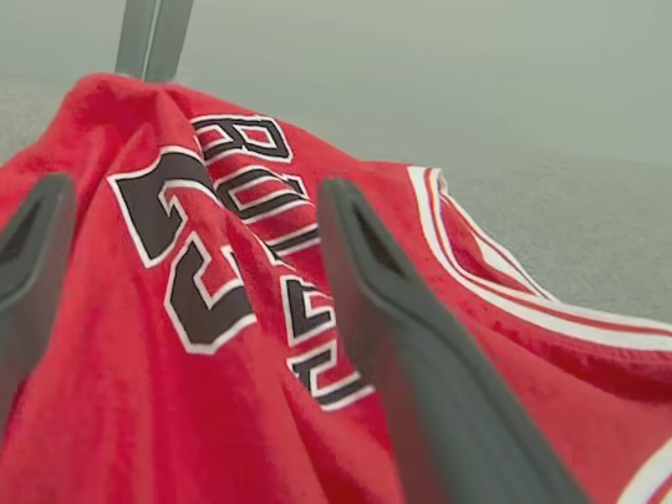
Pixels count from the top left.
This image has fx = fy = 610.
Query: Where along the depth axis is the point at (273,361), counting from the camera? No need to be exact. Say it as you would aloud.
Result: Two hundred ten millimetres
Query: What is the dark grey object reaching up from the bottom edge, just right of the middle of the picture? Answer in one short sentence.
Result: It is one of the gripper's fingers.
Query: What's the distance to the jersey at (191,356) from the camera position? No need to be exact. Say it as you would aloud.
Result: Two hundred four millimetres
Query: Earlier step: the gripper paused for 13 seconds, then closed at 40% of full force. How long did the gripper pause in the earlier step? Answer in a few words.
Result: 13 seconds
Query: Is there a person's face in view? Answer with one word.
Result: No
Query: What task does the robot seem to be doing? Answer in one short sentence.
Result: It seems to be handling a piece of clothing, perhaps to fold or move it.
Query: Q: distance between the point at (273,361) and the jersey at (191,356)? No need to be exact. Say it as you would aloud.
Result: Twenty-seven millimetres
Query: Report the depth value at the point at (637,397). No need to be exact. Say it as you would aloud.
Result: Three hundred millimetres
